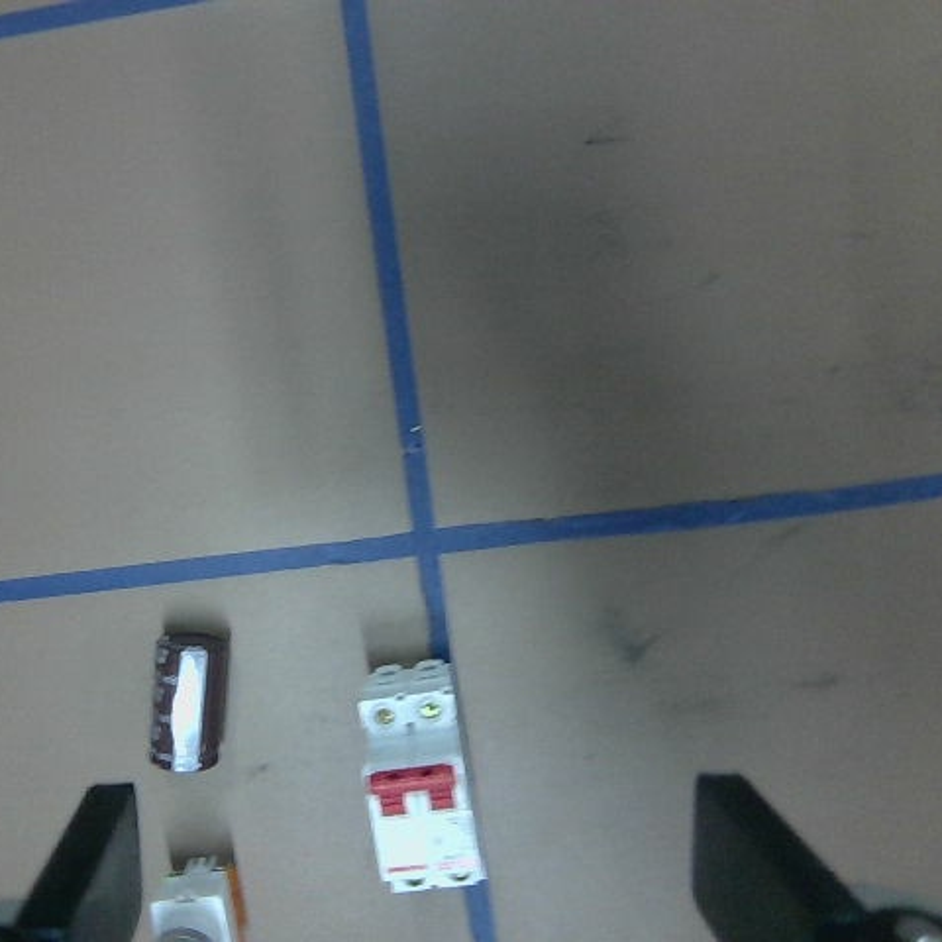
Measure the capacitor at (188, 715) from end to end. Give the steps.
Real size ≈ 5.7 cm
Edge pixels: (185, 772), (193, 633)
Apparent size = sqrt((193 - 185)^2 + (772 - 633)^2) = 139 px
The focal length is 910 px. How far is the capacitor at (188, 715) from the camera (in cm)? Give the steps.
Distance from the camera = focal length * real size / apparent size = 910 * 5.7 / 139 = 37.3 cm
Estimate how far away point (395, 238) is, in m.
0.36
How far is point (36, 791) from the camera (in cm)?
39.4
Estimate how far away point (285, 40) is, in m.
0.36
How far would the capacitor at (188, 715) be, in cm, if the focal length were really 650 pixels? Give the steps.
Distance from the camera = focal length * real size / apparent size = 650 * 5.7 / 139 = 26.7 cm
